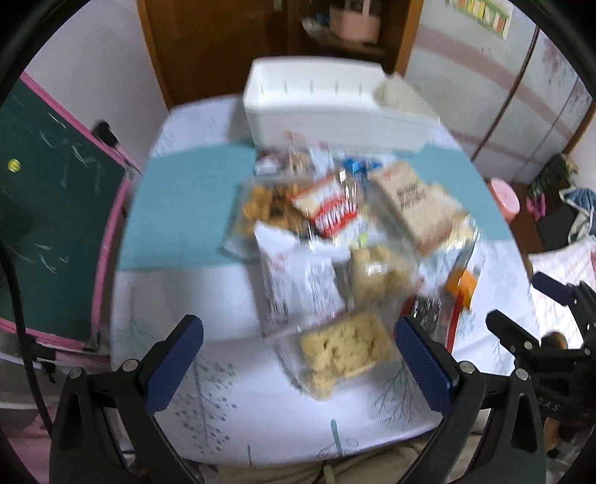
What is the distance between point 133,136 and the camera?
0.859 m

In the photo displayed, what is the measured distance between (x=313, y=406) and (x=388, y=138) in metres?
0.416

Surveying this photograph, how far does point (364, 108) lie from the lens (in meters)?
0.287

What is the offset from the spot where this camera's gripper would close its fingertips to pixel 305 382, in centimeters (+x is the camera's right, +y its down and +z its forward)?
(1.0, 10.1, 8.1)

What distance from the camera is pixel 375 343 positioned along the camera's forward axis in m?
0.205

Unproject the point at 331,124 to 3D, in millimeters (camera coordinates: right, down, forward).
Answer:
(55, -203, 319)

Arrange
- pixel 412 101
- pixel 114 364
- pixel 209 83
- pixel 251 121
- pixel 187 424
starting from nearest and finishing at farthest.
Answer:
pixel 187 424 < pixel 114 364 < pixel 251 121 < pixel 412 101 < pixel 209 83

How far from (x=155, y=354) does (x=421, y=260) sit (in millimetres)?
300

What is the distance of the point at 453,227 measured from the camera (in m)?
0.261

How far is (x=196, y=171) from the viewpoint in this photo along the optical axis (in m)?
0.333

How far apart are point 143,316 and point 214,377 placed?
4.70 inches

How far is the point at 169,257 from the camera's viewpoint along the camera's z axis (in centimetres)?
26.9

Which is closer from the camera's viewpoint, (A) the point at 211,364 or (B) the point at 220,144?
(A) the point at 211,364

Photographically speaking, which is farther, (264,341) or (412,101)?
(412,101)

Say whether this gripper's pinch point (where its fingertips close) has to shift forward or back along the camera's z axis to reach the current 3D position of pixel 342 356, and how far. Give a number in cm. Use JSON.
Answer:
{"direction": "forward", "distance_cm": 7.1}

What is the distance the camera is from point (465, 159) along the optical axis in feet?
1.240

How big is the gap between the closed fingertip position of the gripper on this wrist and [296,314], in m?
0.112

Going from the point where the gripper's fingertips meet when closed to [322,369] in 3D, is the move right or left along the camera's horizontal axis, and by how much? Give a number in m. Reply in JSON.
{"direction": "right", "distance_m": 0.026}

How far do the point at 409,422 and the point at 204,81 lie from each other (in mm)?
1792

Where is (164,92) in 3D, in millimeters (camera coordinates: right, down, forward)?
(-892, -1078, 1070)

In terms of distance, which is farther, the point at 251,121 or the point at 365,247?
the point at 251,121

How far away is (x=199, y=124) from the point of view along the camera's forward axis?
0.396m

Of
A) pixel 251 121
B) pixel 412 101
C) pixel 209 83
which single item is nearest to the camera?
pixel 251 121

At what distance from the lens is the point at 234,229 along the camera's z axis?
0.288 metres

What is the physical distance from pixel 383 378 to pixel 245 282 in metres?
0.191

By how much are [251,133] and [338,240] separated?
238mm

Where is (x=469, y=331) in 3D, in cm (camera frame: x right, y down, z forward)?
(23.2, 10.6, 22.8)
